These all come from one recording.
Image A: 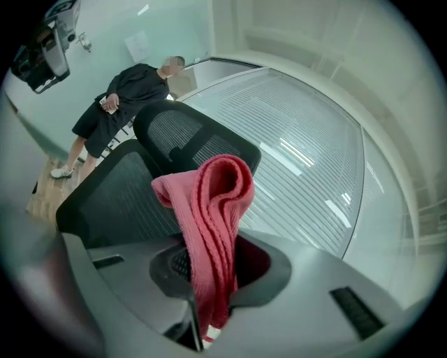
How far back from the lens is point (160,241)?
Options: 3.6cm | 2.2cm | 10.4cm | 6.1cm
6.1cm
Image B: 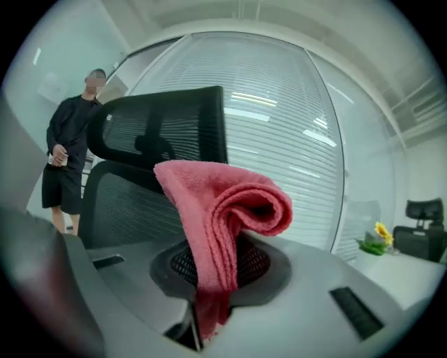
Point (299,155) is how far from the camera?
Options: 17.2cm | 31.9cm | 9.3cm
31.9cm
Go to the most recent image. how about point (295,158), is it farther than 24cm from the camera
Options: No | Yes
Yes
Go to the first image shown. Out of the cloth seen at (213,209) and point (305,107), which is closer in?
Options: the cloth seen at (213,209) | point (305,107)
the cloth seen at (213,209)
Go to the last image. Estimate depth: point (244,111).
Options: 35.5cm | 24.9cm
35.5cm
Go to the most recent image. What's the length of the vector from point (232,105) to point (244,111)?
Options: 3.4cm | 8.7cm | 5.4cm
5.4cm
